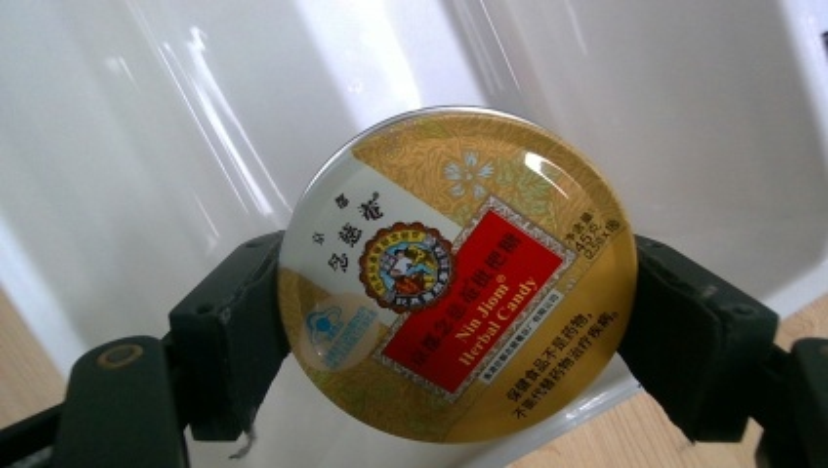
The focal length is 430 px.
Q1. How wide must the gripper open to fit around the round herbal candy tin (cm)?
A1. About 6.1 cm across.

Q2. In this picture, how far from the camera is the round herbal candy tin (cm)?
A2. It's 6.9 cm away.

